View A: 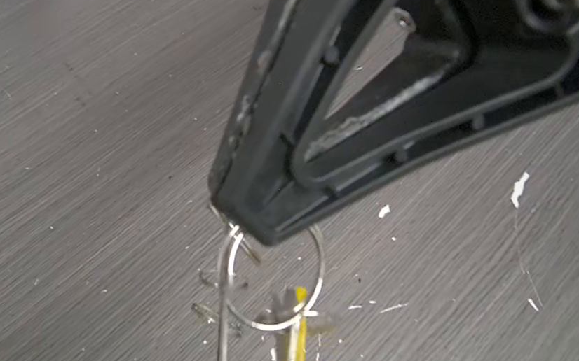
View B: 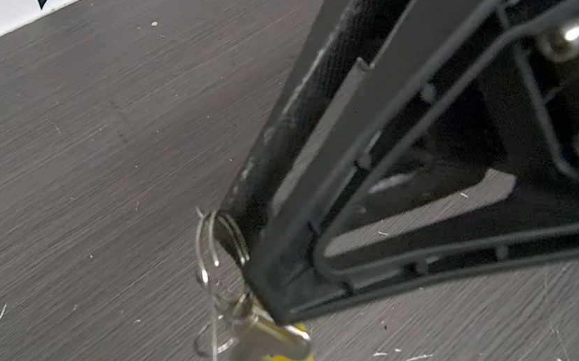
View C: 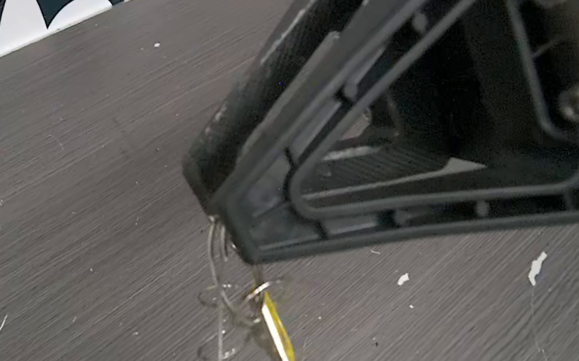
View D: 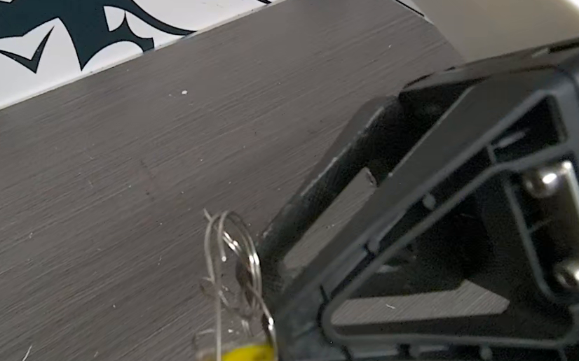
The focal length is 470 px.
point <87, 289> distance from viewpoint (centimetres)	42
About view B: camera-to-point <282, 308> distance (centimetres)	10
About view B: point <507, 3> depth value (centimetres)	9
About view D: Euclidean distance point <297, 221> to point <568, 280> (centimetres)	7
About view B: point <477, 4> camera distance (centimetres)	8
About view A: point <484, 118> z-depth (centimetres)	10
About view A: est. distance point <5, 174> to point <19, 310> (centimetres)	12
